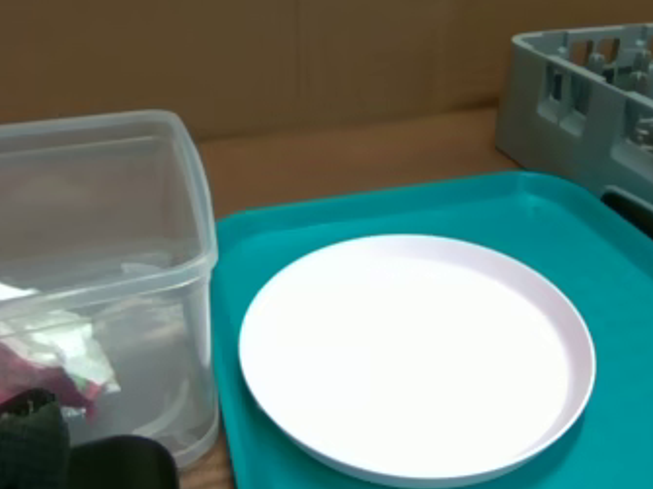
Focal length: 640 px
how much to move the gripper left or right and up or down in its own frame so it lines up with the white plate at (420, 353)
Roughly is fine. 0.03 meters right; 0.16 meters down
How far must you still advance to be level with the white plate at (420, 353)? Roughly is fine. 0.21 meters
